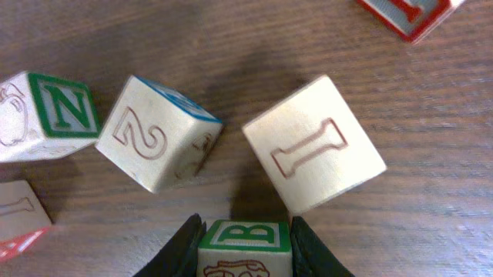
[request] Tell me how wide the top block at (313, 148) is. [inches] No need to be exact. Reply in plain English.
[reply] The true width of the top block at (313, 148) is 1 inch.
